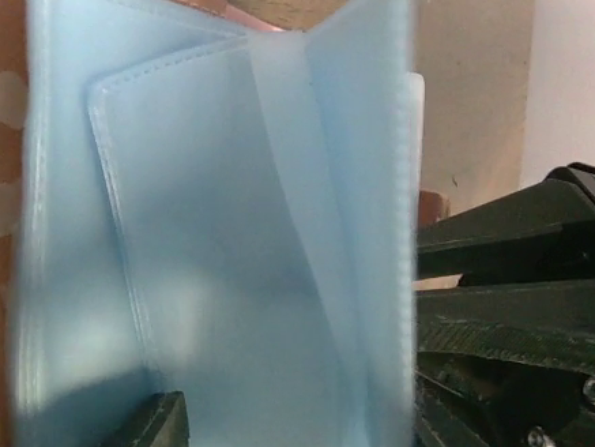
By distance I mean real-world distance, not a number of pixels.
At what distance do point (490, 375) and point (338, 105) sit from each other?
89 mm

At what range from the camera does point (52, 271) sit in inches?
2.81

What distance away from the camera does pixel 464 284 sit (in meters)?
0.149

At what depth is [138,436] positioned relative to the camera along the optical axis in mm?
73

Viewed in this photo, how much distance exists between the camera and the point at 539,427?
4.78 inches

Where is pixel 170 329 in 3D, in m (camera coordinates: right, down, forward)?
(-0.021, 0.018, 0.088)

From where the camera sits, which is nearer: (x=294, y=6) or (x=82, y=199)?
(x=82, y=199)

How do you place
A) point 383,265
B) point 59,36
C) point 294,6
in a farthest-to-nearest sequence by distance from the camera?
point 294,6, point 383,265, point 59,36

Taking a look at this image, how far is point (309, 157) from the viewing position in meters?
0.093

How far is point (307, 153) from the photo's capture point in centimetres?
9.3

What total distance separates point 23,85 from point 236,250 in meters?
0.042

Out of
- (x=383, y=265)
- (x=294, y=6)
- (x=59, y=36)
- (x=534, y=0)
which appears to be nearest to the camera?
(x=59, y=36)

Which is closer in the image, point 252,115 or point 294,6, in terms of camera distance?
point 252,115

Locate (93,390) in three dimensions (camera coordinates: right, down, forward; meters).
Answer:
(-0.031, 0.025, 0.079)

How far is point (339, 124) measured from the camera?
0.088 meters

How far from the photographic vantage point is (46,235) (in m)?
0.070

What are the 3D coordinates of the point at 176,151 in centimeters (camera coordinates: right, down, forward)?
(-1.9, -1.1, 8.3)

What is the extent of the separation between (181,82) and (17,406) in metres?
0.052

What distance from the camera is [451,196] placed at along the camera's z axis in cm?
31.5

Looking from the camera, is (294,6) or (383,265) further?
(294,6)

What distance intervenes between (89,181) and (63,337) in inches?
0.87

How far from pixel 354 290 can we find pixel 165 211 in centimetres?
3.6
